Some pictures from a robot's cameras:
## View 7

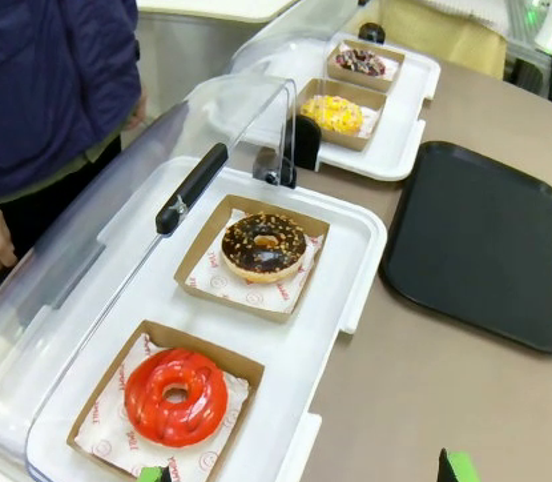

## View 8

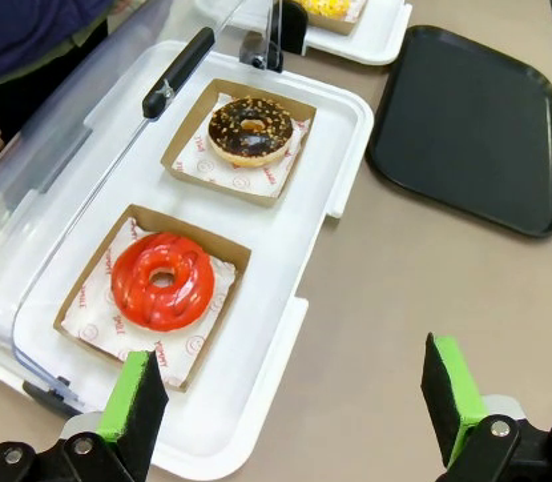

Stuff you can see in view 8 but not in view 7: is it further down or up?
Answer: Down
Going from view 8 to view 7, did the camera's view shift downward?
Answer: No
